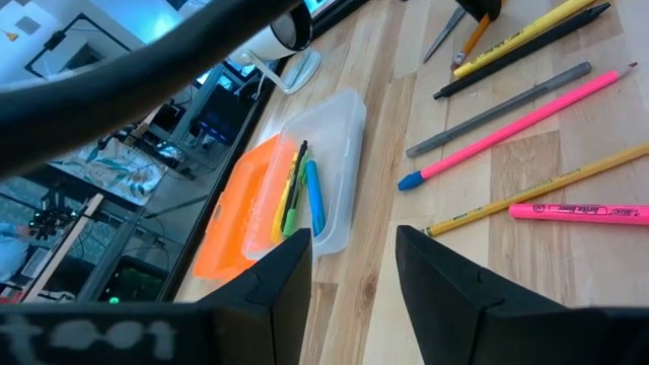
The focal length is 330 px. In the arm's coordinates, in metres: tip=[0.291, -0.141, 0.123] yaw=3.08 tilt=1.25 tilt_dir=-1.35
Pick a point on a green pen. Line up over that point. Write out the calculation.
Green pen: at (291, 216)
Spot straight below the gripper: (503, 352)
Offset right in the image ≈ -0.172 m
Offset up in the image ≈ 0.186 m
Image right, in the arm's axes = (cos(yaw), sin(yaw)) = (cos(3.08), sin(3.08)) = (-0.998, 0.062)
Image up, in the arm's axes = (-sin(yaw), cos(yaw)) = (-0.062, -0.998)
Move = offset right * image right + offset up * image up = -0.172 * (-0.998, 0.062) + 0.186 * (-0.062, -0.998) = (0.160, -0.196) m
New position = tip + move = (0.291, -0.141) + (0.160, -0.196) = (0.451, -0.337) m
Length of the move = sqrt(0.160^2 + (-0.196)^2) = 0.253 m
Lined up before the move (within 0.02 m)? 0.253 >= 0.02, so no
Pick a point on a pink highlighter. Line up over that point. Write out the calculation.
Pink highlighter: at (611, 214)
Spot straight below the gripper: (503, 352)
Offset right in the image ≈ 0.082 m
Offset up in the image ≈ 0.049 m
Image right, in the arm's axes = (cos(yaw), sin(yaw)) = (cos(3.08), sin(3.08)) = (-0.998, 0.062)
Image up, in the arm's axes = (-sin(yaw), cos(yaw)) = (-0.062, -0.998)
Move = offset right * image right + offset up * image up = 0.082 * (-0.998, 0.062) + 0.049 * (-0.062, -0.998) = (-0.085, -0.044) m
New position = tip + move = (0.291, -0.141) + (-0.085, -0.044) = (0.206, -0.185) m
Length of the move = sqrt((-0.085)^2 + (-0.044)^2) = 0.096 m
Lined up before the move (within 0.02 m)? 0.096 >= 0.02, so no
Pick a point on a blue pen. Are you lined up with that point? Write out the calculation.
Blue pen: at (311, 184)
Spot straight below the gripper: (503, 352)
Offset right in the image ≈ -0.136 m
Offset up in the image ≈ 0.213 m
Image right, in the arm's axes = (cos(yaw), sin(yaw)) = (cos(3.08), sin(3.08)) = (-0.998, 0.062)
Image up, in the arm's axes = (-sin(yaw), cos(yaw)) = (-0.062, -0.998)
Move = offset right * image right + offset up * image up = -0.136 * (-0.998, 0.062) + 0.213 * (-0.062, -0.998) = (0.123, -0.221) m
New position = tip + move = (0.291, -0.141) + (0.123, -0.221) = (0.414, -0.362) m
Length of the move = sqrt(0.123^2 + (-0.221)^2) = 0.253 m
Lined up (within 0.02 m)? 0.253 >= 0.02, so no
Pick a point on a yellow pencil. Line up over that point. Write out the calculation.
Yellow pencil: at (549, 186)
Spot straight below the gripper: (503, 352)
Offset right in the image ≈ 0.065 m
Offset up in the image ≈ 0.085 m
Image right, in the arm's axes = (cos(yaw), sin(yaw)) = (cos(3.08), sin(3.08)) = (-0.998, 0.062)
Image up, in the arm's axes = (-sin(yaw), cos(yaw)) = (-0.062, -0.998)
Move = offset right * image right + offset up * image up = 0.065 * (-0.998, 0.062) + 0.085 * (-0.062, -0.998) = (-0.070, -0.081) m
New position = tip + move = (0.291, -0.141) + (-0.070, -0.081) = (0.221, -0.222) m
Length of the move = sqrt((-0.070)^2 + (-0.081)^2) = 0.107 m
Lined up before the move (within 0.02 m)? 0.107 >= 0.02, so no
